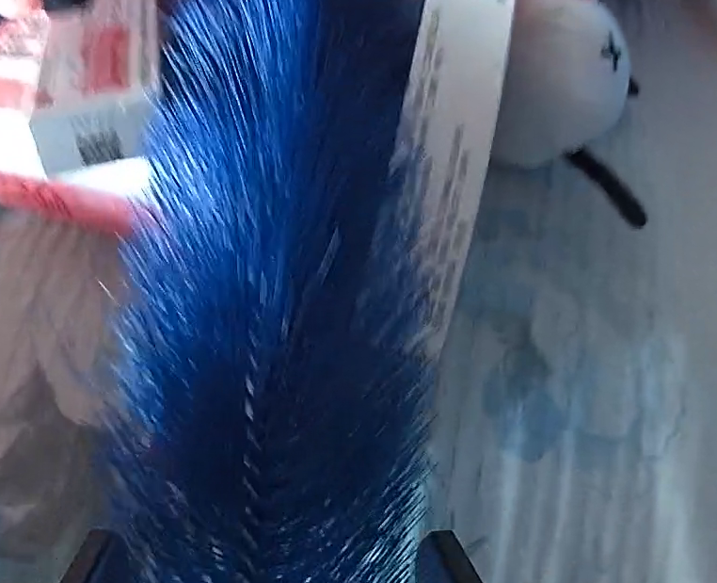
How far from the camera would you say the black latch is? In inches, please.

No black latch in this image.

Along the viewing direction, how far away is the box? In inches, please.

4.9

